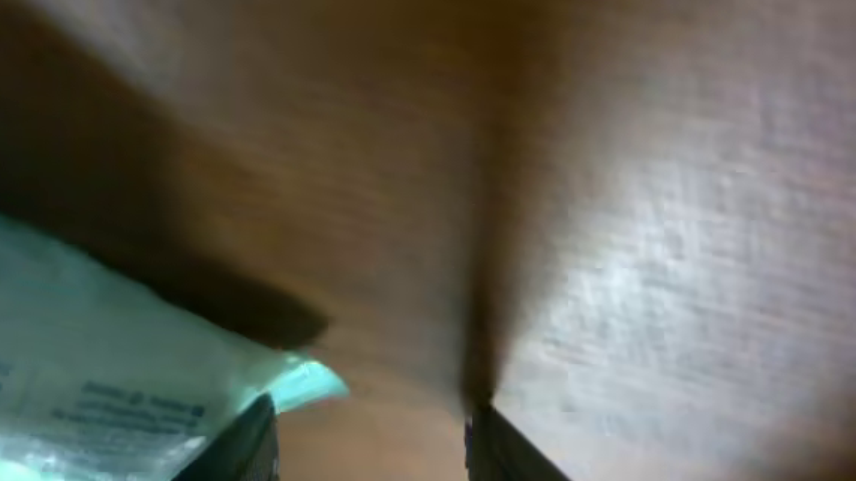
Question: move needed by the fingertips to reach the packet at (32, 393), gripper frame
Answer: Left by 54 mm, up by 18 mm, back by 12 mm

